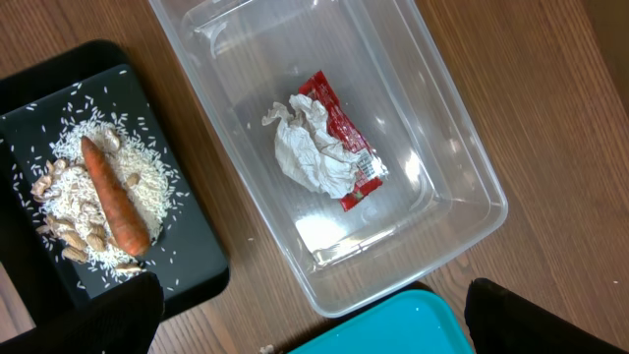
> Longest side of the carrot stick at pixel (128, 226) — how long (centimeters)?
roughly 13.1 cm
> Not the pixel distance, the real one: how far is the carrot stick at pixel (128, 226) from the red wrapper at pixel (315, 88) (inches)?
roughly 9.0 in
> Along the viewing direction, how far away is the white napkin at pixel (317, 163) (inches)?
roughly 11.6 in
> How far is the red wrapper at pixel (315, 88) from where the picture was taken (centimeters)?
roughly 30.3 cm
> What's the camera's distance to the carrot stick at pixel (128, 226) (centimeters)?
roughly 31.4 cm
